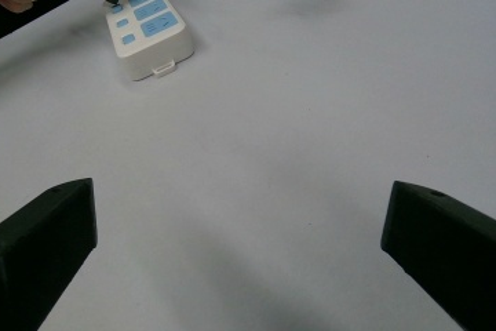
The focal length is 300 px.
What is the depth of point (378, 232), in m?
0.148
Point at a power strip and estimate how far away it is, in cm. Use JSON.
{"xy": [150, 31], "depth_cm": 27.8}
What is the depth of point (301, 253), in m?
0.152
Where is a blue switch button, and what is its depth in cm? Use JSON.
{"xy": [166, 19], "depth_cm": 28.0}
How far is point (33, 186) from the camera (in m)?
0.240
